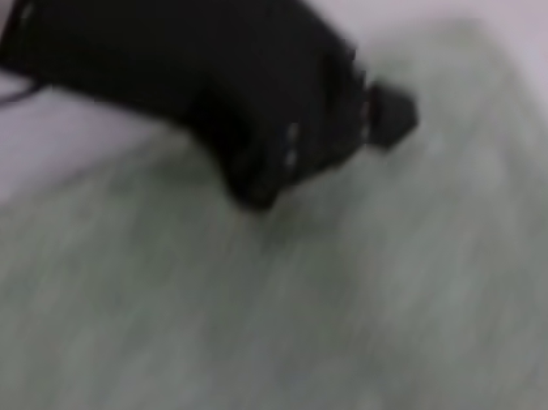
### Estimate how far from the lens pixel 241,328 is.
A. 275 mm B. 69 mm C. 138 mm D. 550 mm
A.

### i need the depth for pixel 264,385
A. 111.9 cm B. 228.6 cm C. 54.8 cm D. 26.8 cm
D.

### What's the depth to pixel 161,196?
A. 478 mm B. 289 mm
B.

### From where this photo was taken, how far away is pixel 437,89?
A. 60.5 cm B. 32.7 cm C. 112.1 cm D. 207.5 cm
B.

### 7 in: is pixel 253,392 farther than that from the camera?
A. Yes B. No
A.

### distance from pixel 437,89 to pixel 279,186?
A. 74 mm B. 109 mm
B.

